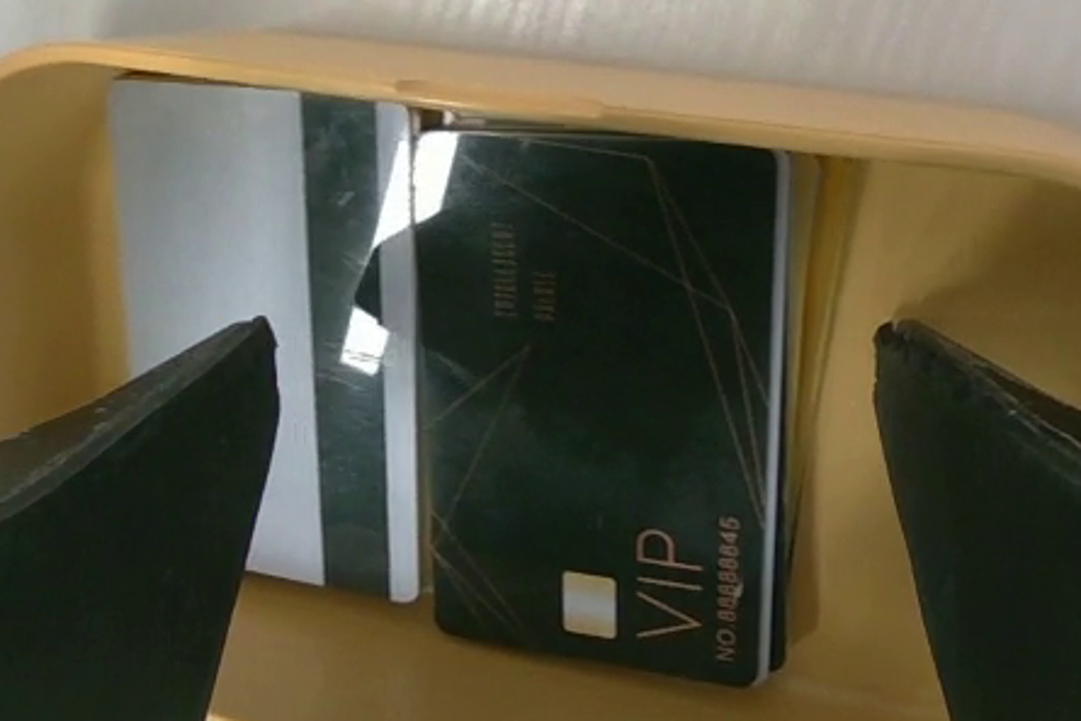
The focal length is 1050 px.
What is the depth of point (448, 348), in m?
0.158
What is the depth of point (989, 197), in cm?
14.7
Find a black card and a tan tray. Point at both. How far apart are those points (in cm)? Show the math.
Black card: pixel (598, 248), depth ~ 14.7 cm
Tan tray: pixel (1021, 243), depth ~ 14.7 cm
Gap in the image plane ~ 6.0 cm
Depth gap = 14.7 - 14.7 = 0.0 cm
Total distance = sqrt(gap in the image plane**2 + depth gap**2) = sqrt(6.0**2 + 0.0**2) = 6.0 cm
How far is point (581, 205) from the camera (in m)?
0.146
